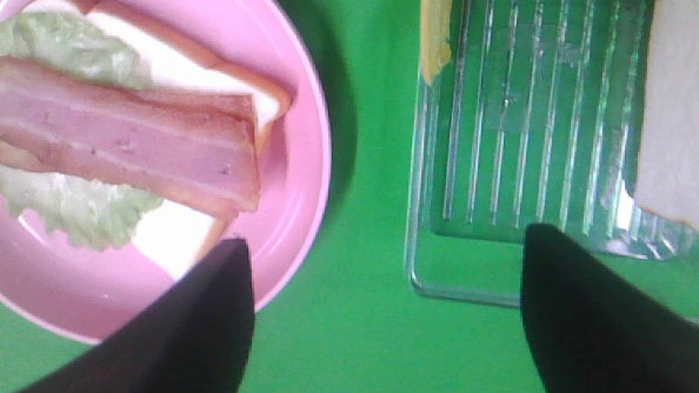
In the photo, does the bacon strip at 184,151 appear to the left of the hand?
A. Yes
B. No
A. Yes
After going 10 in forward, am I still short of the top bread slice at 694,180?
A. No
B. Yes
A. No
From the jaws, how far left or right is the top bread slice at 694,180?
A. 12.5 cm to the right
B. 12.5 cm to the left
A. 12.5 cm to the right
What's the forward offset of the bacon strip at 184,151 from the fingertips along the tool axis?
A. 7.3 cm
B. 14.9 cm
B. 14.9 cm
